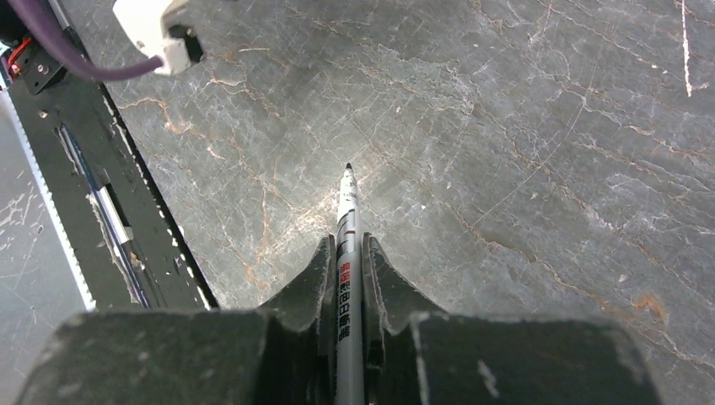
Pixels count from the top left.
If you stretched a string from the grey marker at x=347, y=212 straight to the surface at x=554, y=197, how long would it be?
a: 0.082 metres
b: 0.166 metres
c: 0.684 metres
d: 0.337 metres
b
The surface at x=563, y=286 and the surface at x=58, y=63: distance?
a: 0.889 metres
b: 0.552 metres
b
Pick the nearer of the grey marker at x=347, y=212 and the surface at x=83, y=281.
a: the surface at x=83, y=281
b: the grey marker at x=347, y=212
b
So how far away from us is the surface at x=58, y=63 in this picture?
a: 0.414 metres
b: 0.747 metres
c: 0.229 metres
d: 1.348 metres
a
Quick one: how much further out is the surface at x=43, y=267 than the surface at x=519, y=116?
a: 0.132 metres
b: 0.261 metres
a
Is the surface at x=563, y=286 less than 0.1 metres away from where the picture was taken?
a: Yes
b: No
b
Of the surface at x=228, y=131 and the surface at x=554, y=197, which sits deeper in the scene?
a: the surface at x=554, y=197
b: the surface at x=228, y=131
b
